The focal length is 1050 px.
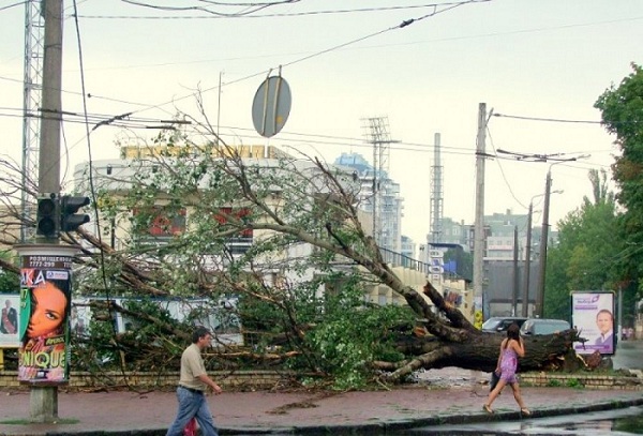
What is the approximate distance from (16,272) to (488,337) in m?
10.1

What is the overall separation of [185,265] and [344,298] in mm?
3581

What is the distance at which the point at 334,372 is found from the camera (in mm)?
20828

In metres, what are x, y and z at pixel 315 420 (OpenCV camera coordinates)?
(-0.09, 3.08, 15.91)

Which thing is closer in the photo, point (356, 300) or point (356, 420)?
point (356, 420)

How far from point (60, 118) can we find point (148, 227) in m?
6.46

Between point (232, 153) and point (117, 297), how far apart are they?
13.2 feet

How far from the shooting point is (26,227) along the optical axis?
72.2ft

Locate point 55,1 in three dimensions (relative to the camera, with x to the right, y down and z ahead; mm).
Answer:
(-3828, -3112, 15039)

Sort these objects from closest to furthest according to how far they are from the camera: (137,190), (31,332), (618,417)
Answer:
(31,332)
(618,417)
(137,190)

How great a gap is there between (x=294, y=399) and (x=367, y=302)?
11.9 ft

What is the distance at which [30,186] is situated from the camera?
20969mm

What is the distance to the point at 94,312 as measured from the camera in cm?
2102

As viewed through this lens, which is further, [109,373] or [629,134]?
[629,134]

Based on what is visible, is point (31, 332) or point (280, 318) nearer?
point (31, 332)

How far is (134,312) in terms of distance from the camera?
21078 mm

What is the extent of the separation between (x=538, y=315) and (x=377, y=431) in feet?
125

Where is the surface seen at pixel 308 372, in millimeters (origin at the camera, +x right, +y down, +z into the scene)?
(-271, 3125, 21188)

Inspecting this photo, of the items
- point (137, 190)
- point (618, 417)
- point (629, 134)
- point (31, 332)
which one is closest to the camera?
point (31, 332)

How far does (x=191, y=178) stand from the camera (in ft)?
68.7

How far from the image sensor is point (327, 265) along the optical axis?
22.5m

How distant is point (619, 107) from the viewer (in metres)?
49.5

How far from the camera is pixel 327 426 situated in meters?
15.2
